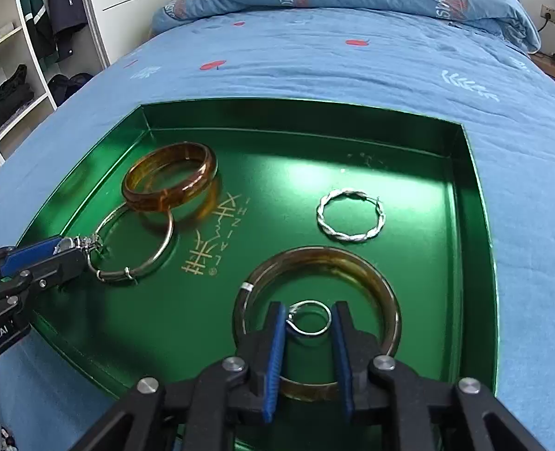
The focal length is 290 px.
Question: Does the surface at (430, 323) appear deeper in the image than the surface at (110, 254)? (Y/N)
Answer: N

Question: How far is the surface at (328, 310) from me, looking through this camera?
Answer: Approx. 12.7 cm

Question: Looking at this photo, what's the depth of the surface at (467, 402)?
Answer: Approx. 4.9 cm

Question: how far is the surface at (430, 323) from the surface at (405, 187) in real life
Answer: Approx. 9.3 cm

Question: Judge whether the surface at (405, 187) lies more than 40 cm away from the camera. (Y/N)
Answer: N

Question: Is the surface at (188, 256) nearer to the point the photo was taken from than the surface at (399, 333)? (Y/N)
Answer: N

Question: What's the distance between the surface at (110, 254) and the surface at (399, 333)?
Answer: Approx. 18.1 cm

